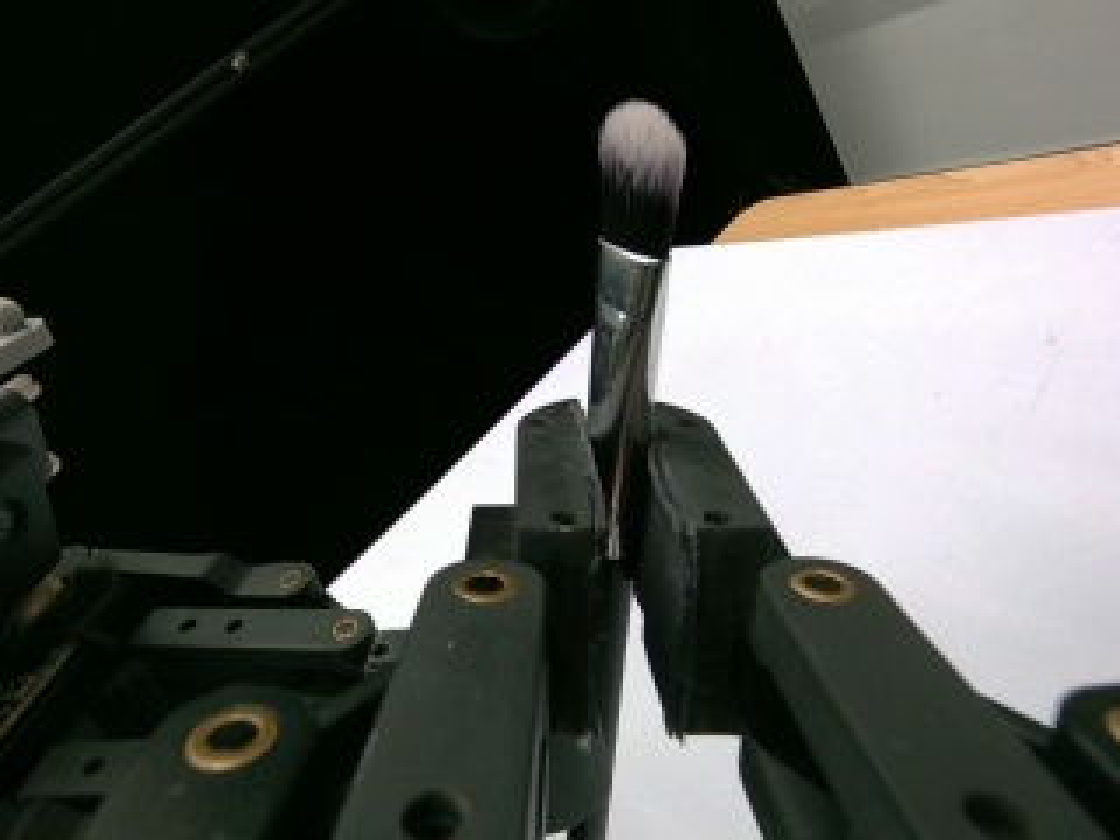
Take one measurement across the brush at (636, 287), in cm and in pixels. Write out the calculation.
Actual size ≈ 5.5 cm
Edges: (625, 558), (644, 104)
Size in pixels = sqrt((644 - 625)^2 + (558 - 104)^2) = 454 px
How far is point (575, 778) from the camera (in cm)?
9.3
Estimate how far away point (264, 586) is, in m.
0.152
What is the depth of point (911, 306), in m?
0.405
